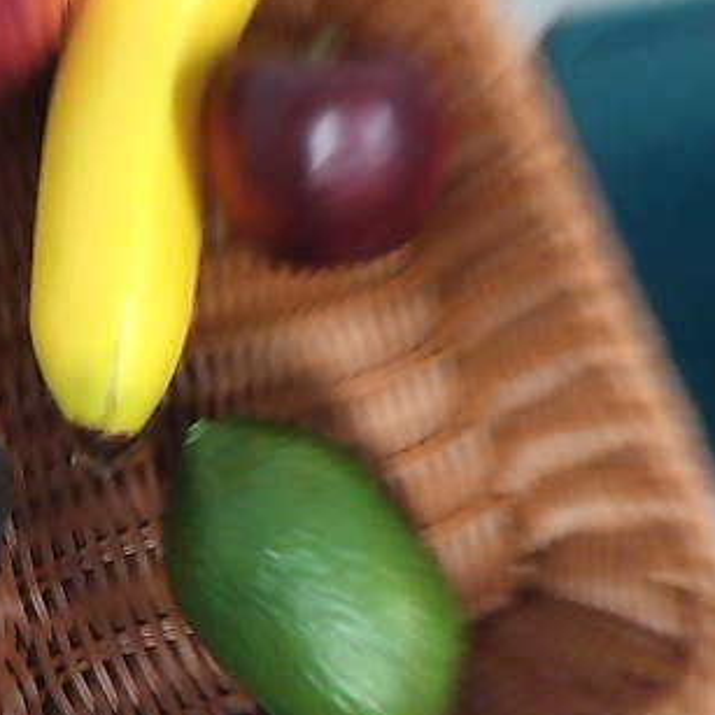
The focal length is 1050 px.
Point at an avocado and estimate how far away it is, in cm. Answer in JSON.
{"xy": [310, 585], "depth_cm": 23.3}
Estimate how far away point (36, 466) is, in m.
0.278
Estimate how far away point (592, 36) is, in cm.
35.5
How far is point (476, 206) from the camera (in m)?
0.288
